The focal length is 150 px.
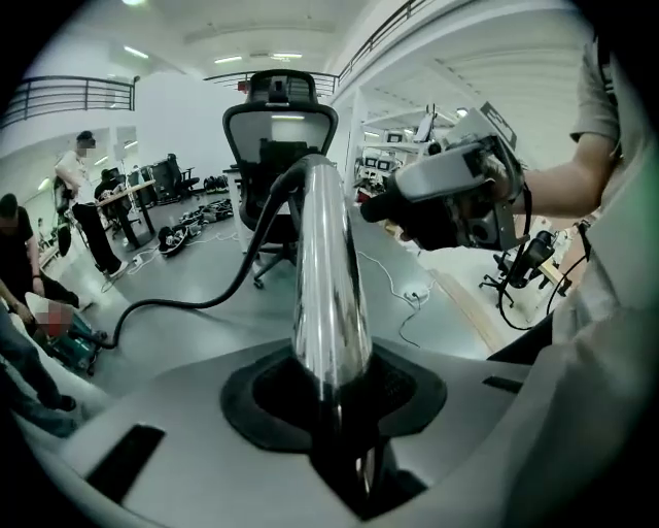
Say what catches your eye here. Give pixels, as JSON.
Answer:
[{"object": "chrome tube", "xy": [327, 270]}, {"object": "black vacuum hose", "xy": [185, 303]}]

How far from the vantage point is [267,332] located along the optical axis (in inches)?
32.81

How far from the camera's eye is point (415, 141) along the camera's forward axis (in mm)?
1329

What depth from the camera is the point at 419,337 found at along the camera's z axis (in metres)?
0.878

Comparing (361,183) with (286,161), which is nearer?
(286,161)

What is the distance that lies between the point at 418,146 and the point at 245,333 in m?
2.270

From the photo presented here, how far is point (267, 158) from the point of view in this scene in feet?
2.097

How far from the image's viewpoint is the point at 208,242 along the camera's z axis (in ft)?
4.917

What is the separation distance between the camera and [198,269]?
1.157 m

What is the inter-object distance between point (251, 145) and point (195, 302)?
107.8 centimetres

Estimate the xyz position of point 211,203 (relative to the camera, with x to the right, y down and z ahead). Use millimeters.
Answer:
(-2037, -992, 2222)

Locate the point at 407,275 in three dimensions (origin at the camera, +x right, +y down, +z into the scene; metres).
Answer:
(0.732, 0.139, 1.382)

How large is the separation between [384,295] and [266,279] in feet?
3.064

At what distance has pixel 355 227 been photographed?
212.1 cm

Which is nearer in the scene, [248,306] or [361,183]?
[248,306]

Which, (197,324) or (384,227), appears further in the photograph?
(384,227)

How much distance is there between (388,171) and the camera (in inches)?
82.63

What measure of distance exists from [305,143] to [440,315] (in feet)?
4.717
